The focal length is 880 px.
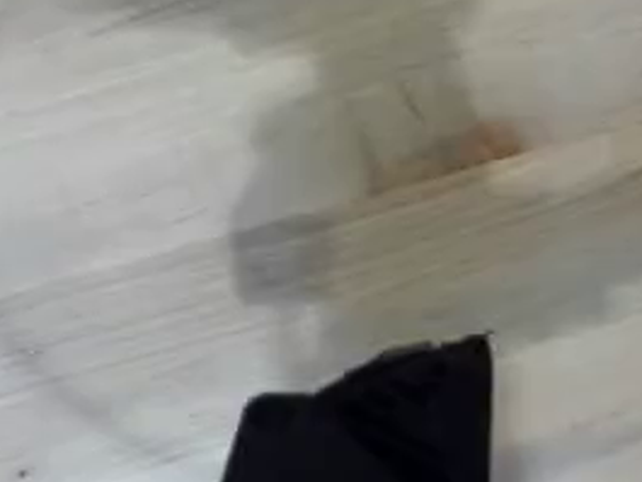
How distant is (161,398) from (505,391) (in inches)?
6.16

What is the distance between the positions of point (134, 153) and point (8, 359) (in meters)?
0.102

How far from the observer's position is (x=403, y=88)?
15.32 inches

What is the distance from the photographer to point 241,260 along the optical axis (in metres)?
0.398

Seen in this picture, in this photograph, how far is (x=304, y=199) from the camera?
0.395 metres

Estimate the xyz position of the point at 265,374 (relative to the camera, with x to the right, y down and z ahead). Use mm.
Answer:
(-24, 60, 406)

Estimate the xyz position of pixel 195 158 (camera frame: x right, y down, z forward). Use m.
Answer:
(-0.051, -0.034, 0.390)

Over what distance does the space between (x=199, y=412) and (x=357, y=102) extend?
15.4 cm

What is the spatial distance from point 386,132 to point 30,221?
15.1 centimetres

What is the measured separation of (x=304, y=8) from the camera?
1.254ft

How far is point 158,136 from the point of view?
1.273 feet

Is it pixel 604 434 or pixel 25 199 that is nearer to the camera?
pixel 25 199

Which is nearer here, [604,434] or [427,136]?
[427,136]

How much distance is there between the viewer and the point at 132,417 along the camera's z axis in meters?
0.407

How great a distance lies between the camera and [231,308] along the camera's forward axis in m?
0.401

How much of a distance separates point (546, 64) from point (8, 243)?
23.9 cm

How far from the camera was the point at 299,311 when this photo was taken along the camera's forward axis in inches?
15.84

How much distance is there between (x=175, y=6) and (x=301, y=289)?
0.418ft

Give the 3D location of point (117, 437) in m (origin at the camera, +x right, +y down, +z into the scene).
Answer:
(-0.087, 0.087, 0.408)

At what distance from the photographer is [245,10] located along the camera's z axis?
38.2 centimetres
